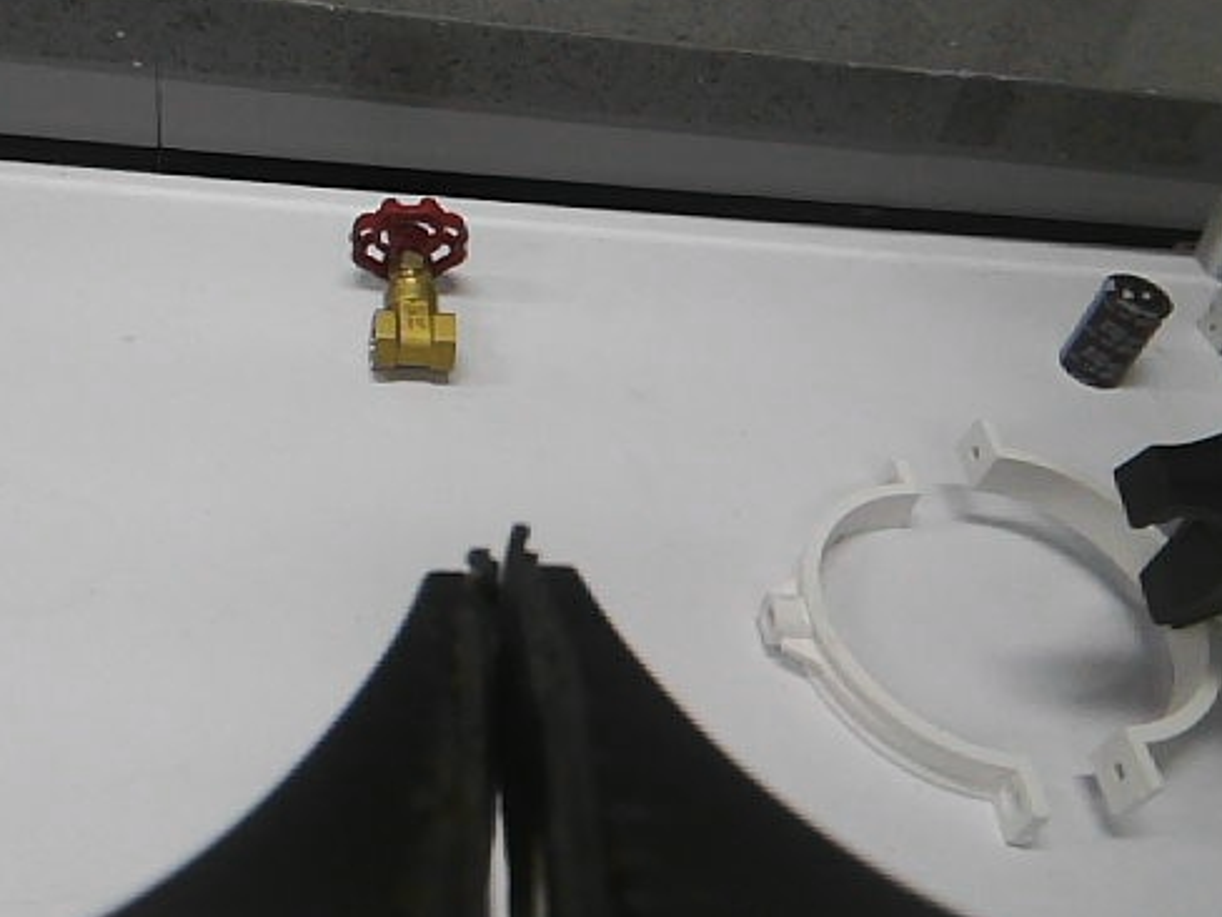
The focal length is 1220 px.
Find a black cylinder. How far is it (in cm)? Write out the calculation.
Location: (1128, 309)
Endpoints: (1081, 379), (1146, 281)
Apparent span = sqrt((1146 - 1081)^2 + (379 - 281)^2) = 118 px
True span ≈ 5.3 cm
Distance from the camera = focal length * true span / apparent span = 1220 * 5.3 / 118 = 54.8 cm
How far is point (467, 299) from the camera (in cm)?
55.6
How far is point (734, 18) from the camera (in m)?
0.594
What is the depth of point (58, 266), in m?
0.528
